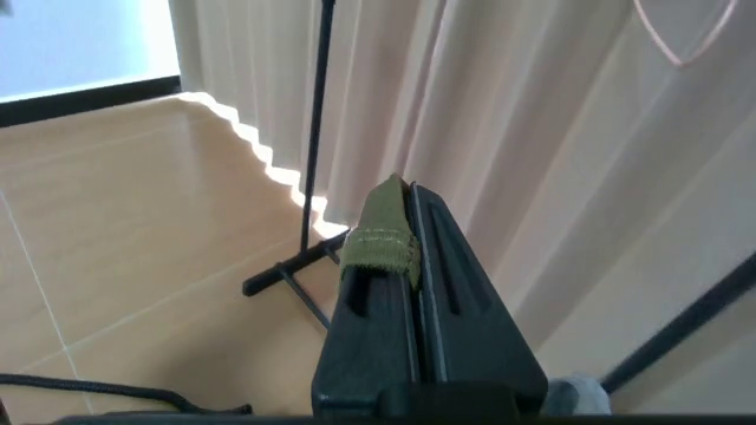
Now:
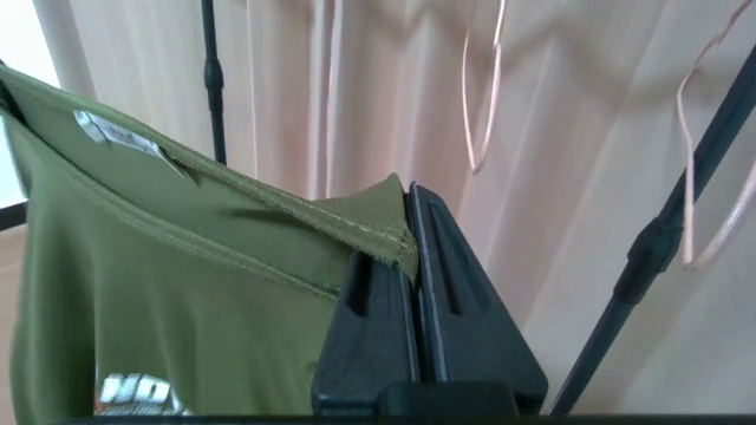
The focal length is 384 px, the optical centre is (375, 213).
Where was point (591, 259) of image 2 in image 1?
[710, 222]
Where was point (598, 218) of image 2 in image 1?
[736, 179]
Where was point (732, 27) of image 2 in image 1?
out of view
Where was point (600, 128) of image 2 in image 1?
out of view
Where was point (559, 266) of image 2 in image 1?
[667, 224]
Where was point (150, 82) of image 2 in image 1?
out of view
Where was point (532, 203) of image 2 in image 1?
[658, 151]
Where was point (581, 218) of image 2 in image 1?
[714, 176]
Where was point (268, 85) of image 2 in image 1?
out of view
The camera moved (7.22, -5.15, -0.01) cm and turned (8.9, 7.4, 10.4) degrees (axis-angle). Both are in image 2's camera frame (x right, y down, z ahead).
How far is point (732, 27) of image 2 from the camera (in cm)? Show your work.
In image 1: out of view, so can't triangulate
Depth by eye ≈ 40.9 cm
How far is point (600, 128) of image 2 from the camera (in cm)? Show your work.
In image 1: out of view, so can't triangulate
Depth by eye ≈ 52.3 cm
